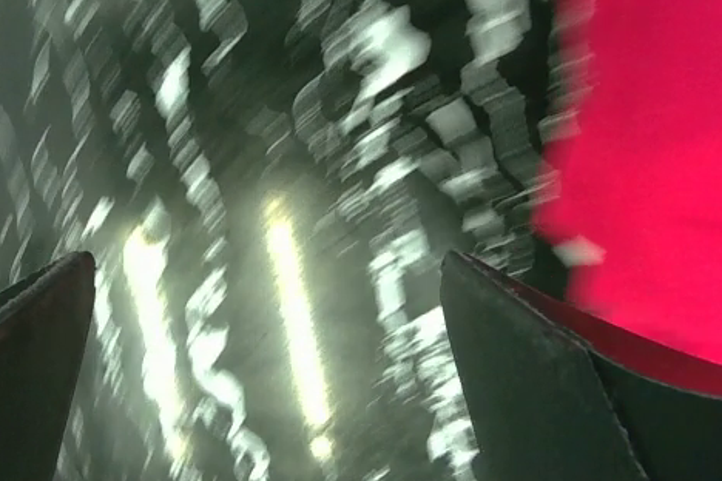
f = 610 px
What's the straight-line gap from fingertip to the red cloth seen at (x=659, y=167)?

6.8 in

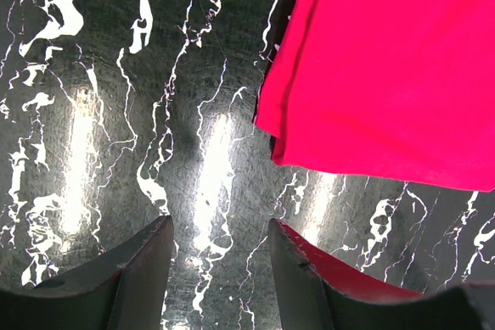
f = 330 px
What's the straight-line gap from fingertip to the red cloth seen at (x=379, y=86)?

7.8 in

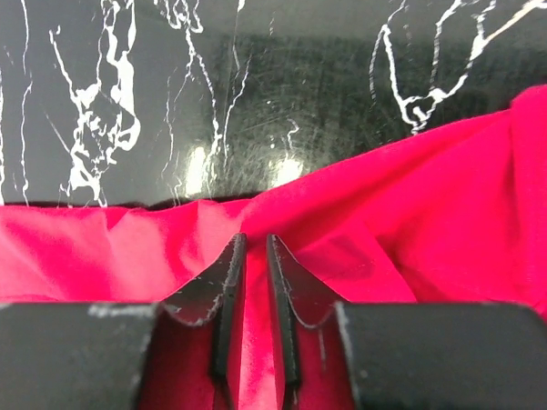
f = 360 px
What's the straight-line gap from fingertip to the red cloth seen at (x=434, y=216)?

2.8 in

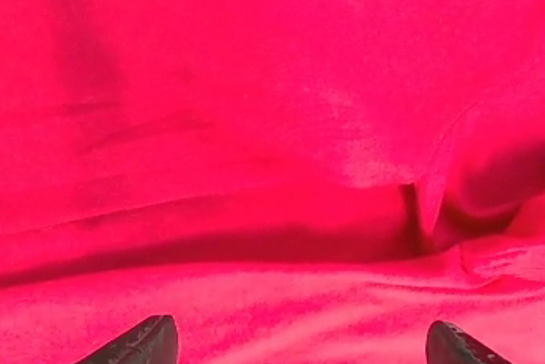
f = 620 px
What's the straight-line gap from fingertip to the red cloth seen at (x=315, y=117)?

2.7 in

